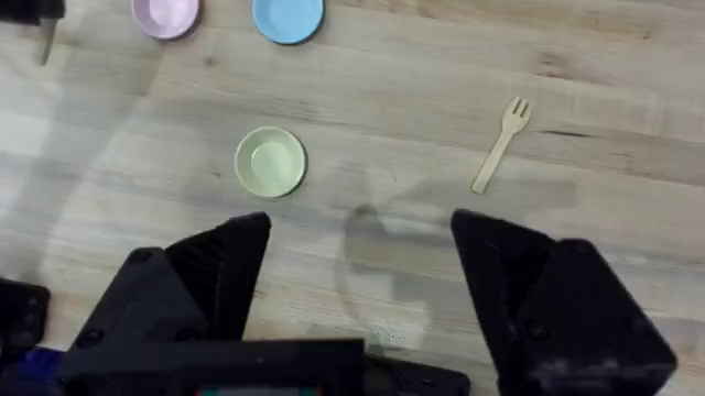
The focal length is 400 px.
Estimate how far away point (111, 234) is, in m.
0.469
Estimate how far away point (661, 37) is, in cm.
42.6
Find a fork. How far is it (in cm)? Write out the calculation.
Pixel: (501, 143)
Opposite edges: (478, 193), (525, 98)
Apparent size = sqrt((525 - 478)^2 + (193 - 98)^2) = 106 px
Real size ≈ 11.4 cm
Distance from the camera = focal length * real size / apparent size = 400 * 11.4 / 106 = 43.0 cm
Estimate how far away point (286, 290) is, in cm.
45.4
